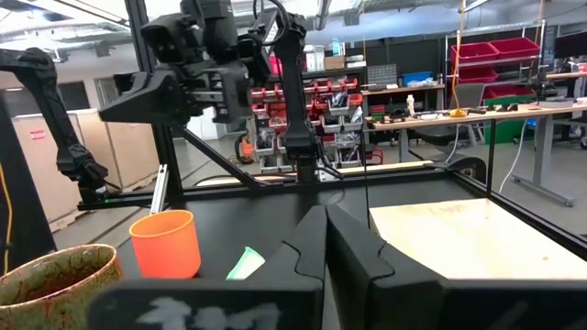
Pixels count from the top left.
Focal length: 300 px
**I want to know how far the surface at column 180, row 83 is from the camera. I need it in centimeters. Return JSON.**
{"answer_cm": 32.1}

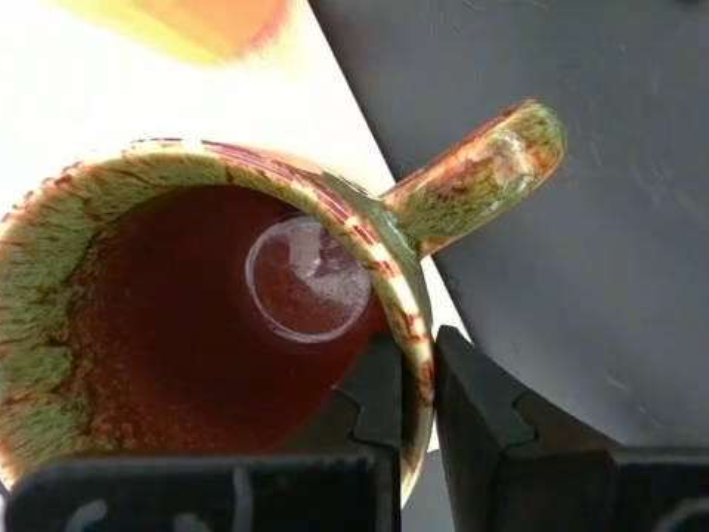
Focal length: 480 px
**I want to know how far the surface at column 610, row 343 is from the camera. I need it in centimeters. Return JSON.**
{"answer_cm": 24.6}

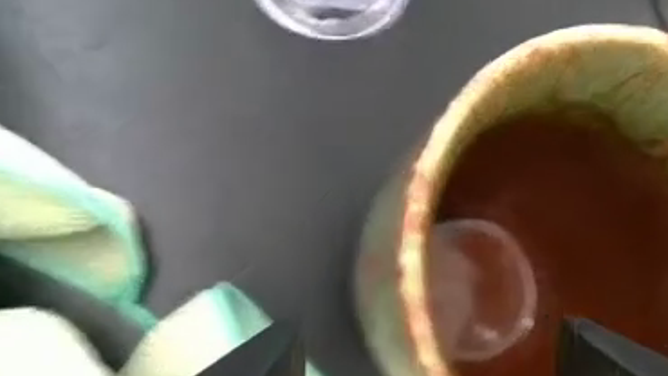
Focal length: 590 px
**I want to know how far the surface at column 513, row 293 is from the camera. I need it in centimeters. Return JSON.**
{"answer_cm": 21.8}

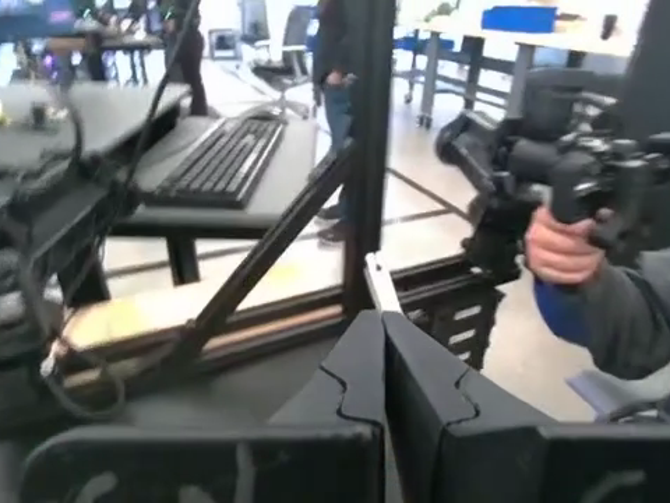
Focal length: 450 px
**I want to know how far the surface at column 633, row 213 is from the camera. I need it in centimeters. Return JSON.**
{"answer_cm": 45.6}

